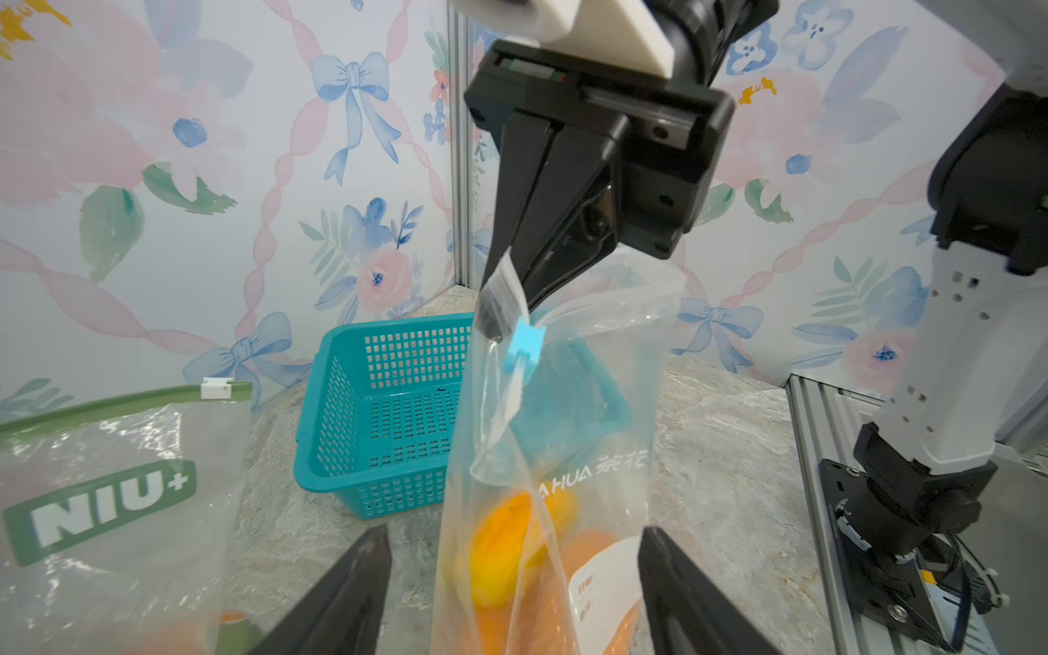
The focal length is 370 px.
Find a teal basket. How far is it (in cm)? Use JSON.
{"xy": [385, 408], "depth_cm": 54.7}
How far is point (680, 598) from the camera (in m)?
0.072
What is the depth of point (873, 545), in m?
0.401
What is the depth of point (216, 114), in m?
0.418
